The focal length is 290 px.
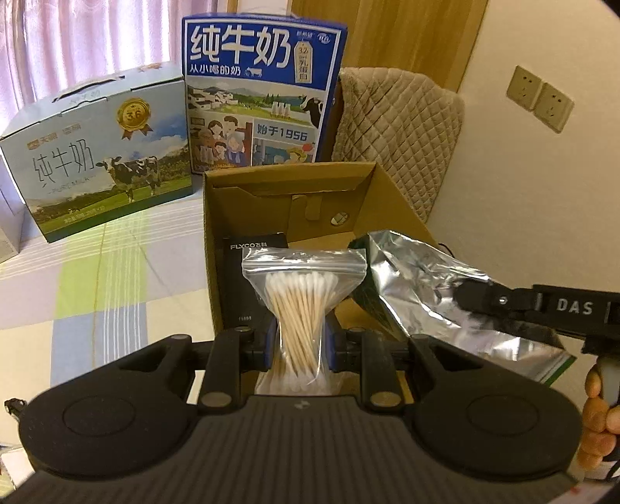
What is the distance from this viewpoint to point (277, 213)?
1.206 feet

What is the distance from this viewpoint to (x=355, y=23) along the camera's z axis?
417mm

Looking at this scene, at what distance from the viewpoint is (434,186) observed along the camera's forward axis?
771 mm

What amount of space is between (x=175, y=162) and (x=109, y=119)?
0.13m

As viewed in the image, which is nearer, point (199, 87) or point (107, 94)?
point (107, 94)

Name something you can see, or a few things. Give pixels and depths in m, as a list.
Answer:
- quilted beige chair [399, 128]: 0.580 m
- cream wall [543, 186]: 0.488 m
- wooden door [387, 30]: 0.446 m

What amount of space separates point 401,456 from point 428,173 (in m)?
0.79

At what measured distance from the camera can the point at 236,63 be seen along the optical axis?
0.34 m

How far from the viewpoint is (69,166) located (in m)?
0.29

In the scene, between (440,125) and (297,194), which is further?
(440,125)

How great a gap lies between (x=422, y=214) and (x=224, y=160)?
62.5 centimetres

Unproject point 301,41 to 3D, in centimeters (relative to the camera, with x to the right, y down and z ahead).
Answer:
(-0.1, -27.1, 30.6)

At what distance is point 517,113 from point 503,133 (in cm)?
6.9

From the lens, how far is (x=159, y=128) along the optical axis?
0.34 meters

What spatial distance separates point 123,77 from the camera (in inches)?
11.92

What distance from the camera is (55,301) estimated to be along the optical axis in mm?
294

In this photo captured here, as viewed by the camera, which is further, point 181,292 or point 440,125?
point 440,125

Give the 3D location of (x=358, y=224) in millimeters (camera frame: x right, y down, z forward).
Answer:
(82, -40, 422)
